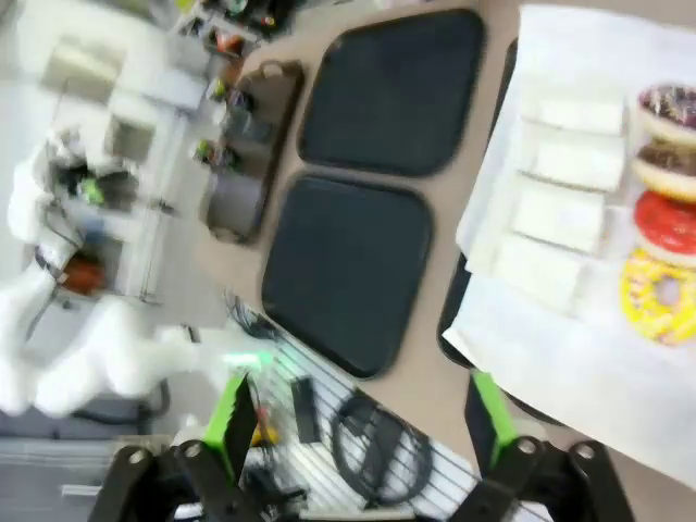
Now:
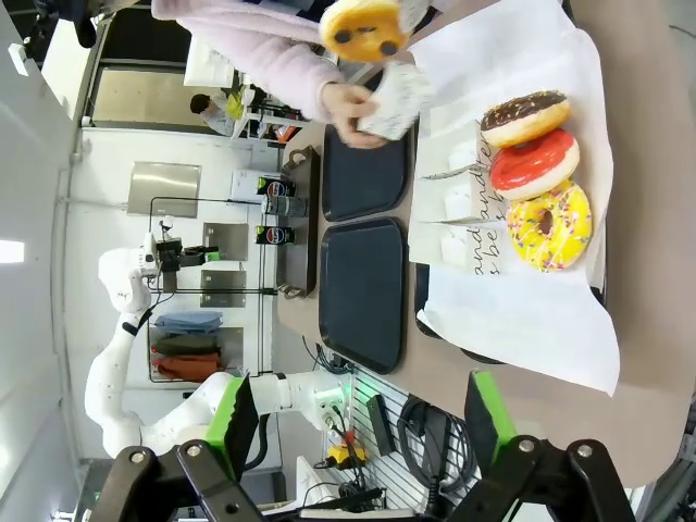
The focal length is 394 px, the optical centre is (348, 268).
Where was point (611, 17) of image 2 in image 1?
out of view
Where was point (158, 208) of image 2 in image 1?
[71, 88]
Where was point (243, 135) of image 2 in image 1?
[182, 31]
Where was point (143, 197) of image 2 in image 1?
[59, 74]
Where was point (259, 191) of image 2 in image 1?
[214, 96]
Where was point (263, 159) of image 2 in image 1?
[192, 61]
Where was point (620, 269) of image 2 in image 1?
out of view
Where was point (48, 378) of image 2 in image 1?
out of view
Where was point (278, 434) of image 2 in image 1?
hidden
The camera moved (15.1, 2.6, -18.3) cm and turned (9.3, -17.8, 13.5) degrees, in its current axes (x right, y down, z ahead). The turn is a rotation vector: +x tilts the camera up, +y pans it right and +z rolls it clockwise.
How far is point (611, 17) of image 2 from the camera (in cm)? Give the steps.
In image 1: out of view, so can't triangulate
Depth by eye ≈ 27.7 cm
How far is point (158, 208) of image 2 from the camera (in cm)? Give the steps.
In image 1: (71, 88)
Lens distortion: too large to triangulate
Depth by eye ≈ 375.4 cm
